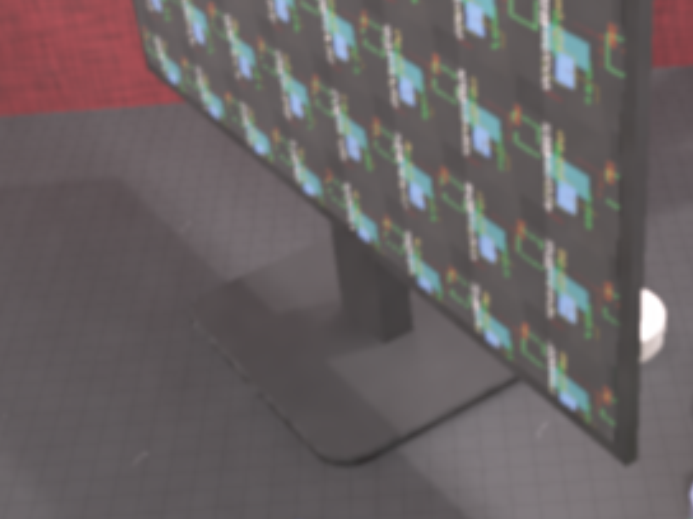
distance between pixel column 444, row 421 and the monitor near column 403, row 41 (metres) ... 0.273
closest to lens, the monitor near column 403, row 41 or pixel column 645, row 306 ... monitor near column 403, row 41
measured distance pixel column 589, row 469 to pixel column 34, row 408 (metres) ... 0.379
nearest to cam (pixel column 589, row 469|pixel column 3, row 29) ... pixel column 589, row 469
